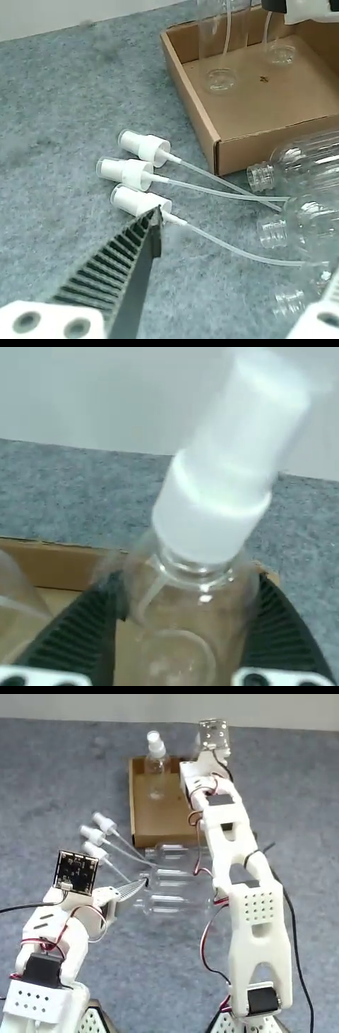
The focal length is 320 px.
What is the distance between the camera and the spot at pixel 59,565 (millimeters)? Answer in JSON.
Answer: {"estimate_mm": 165}
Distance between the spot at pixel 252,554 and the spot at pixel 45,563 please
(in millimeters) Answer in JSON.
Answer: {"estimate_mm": 121}
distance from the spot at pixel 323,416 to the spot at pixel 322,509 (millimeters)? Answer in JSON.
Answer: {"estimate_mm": 62}
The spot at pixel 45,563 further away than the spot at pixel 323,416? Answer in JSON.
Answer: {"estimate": false}
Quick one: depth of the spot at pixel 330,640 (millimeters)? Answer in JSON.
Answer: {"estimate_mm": 166}
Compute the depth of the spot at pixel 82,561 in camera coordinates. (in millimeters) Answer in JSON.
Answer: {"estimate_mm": 163}
